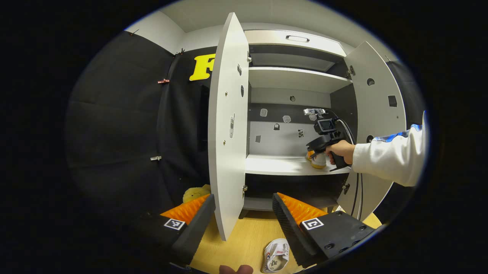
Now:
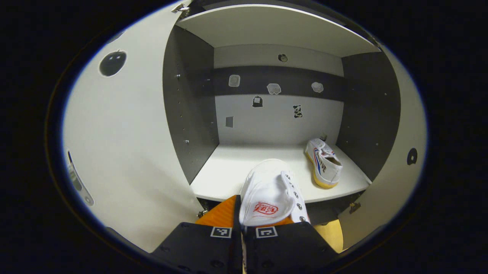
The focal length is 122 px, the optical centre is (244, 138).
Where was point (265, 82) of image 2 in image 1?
[282, 114]
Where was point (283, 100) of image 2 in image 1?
[292, 126]
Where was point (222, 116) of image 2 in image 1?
[254, 135]
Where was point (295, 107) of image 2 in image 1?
[299, 130]
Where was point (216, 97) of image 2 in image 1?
[251, 122]
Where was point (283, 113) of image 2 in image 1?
[292, 134]
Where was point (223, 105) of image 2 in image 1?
[255, 127]
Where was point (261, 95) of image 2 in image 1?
[279, 122]
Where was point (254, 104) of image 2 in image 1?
[274, 128]
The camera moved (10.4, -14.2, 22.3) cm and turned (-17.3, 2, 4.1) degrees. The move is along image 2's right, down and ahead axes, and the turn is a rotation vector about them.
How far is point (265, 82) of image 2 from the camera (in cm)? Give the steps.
Same point in image 1: (282, 114)
Lens distortion: too large to triangulate
Depth ≈ 36.3 cm
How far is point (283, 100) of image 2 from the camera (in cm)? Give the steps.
Same point in image 1: (292, 126)
Lens distortion: too large to triangulate
Depth ≈ 38.4 cm
